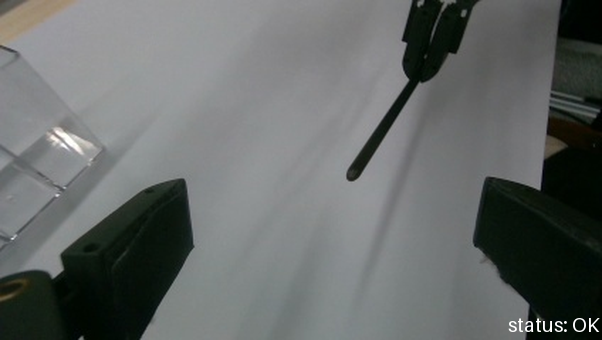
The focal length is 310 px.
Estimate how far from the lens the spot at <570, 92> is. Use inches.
45.2 inches.
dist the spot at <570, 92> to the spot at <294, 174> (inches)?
55.5 inches.
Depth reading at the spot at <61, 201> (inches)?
8.4 inches.
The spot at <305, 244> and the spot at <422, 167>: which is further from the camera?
The spot at <422, 167>.
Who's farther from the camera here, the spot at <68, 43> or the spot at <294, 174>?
The spot at <68, 43>.
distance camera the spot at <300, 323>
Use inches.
6.7 inches.
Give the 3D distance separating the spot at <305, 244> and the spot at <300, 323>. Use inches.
1.8 inches.
